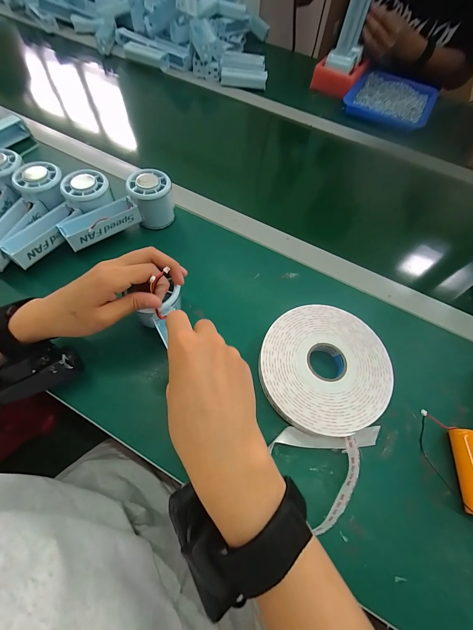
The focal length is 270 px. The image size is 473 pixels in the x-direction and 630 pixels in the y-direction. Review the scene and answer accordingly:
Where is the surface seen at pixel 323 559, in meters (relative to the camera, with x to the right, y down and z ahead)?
(0.051, 0.143, 0.157)

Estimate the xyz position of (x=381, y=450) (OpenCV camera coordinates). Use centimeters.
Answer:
(14.7, 13.7, 27.1)

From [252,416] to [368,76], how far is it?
83.7 cm

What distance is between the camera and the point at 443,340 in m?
0.338

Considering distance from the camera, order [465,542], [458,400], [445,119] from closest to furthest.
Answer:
[465,542] < [458,400] < [445,119]

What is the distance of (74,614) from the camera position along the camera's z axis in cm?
14.9

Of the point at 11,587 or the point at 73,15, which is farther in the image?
the point at 73,15

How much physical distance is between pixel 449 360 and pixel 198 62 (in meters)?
0.743

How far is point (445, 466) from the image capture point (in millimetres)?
267

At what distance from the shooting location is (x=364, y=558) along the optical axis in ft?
0.755

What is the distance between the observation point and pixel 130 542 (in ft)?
0.787

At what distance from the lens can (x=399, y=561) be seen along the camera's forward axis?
230 mm

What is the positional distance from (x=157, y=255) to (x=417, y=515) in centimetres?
34.2

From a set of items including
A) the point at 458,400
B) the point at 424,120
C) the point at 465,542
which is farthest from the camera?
the point at 424,120

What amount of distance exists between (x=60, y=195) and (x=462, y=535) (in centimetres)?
56.9

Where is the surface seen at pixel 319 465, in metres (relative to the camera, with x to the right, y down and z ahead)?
(0.081, 0.146, 0.261)

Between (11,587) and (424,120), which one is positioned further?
(424,120)

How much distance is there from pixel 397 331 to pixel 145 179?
1.265 feet

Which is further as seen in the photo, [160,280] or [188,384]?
[160,280]

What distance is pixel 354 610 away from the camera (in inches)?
5.89

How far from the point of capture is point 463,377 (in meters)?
0.316

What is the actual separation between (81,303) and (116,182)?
30.4 cm

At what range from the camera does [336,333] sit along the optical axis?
12.13 inches
